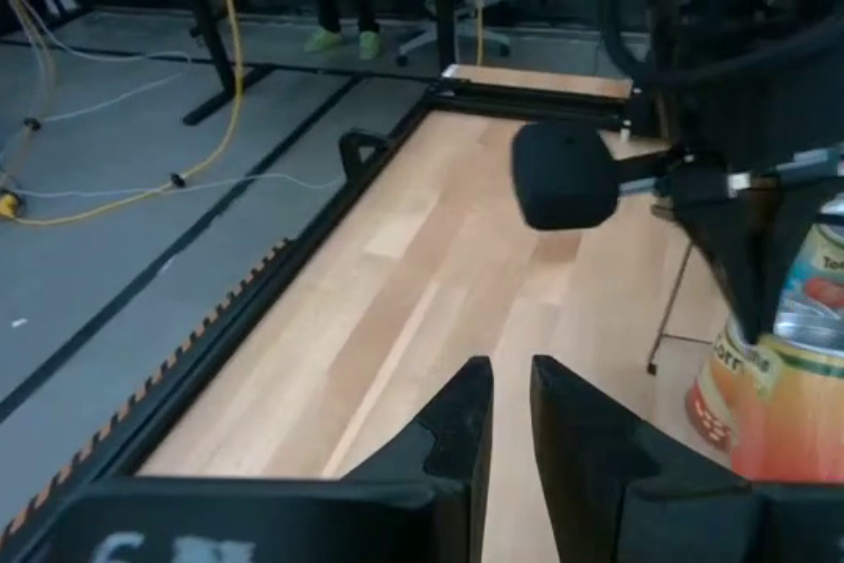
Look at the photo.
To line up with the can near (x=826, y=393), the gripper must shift right.
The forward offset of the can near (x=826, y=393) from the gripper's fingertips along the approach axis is 8.7 cm.
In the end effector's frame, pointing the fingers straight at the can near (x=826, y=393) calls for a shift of 14.3 cm to the right and 5.9 cm down.
